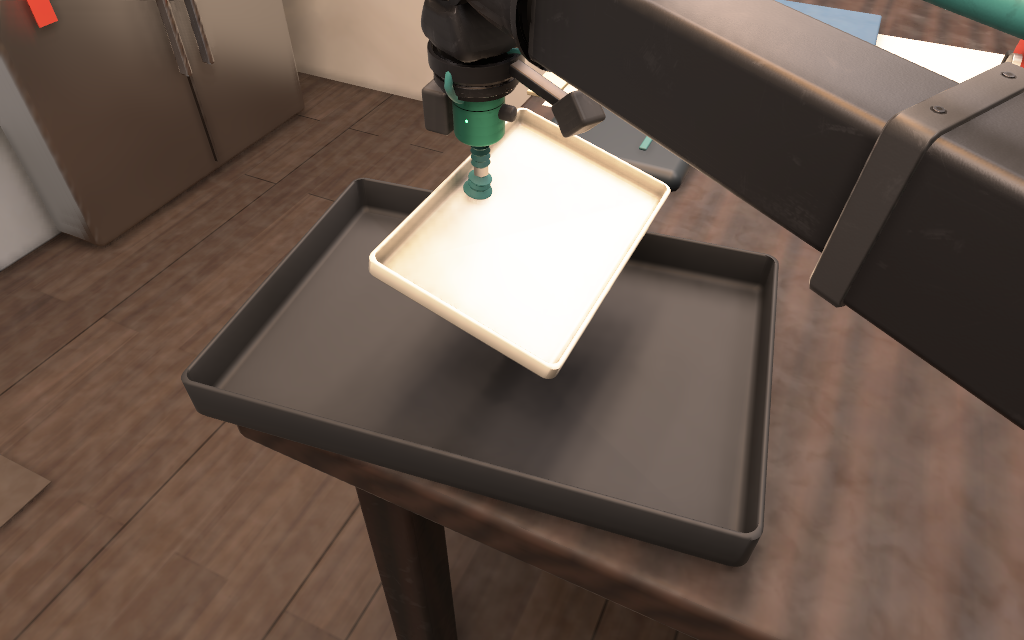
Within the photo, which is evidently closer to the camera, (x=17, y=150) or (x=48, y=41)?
(x=48, y=41)

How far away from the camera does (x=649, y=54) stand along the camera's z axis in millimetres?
309

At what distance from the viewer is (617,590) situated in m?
0.498

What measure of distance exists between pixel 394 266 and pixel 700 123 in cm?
27.4

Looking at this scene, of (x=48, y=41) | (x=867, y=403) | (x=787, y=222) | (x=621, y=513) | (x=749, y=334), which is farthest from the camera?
(x=48, y=41)

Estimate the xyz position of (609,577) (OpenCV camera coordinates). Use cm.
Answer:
(7.0, 18.5, 49.1)

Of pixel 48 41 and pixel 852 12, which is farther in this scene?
pixel 48 41

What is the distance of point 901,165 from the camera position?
0.738 feet

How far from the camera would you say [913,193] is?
0.228 m

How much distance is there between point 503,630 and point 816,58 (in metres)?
1.151

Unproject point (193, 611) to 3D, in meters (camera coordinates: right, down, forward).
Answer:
(-0.572, 0.523, 1.228)

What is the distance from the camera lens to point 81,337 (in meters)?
1.717

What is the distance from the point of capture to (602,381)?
60.6cm

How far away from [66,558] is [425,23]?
1.319 meters

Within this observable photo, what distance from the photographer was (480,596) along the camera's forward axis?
1.252 meters

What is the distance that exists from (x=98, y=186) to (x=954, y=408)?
2.053 metres

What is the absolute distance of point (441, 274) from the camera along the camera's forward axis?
51.6cm

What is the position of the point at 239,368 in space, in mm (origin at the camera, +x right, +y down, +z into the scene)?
(-244, 43, 614)

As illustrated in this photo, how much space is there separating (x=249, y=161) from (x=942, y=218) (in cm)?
238.9

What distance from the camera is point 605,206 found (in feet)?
1.969

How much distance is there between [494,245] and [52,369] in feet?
5.095

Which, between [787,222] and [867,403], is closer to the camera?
[787,222]

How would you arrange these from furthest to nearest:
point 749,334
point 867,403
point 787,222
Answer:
point 749,334 → point 867,403 → point 787,222
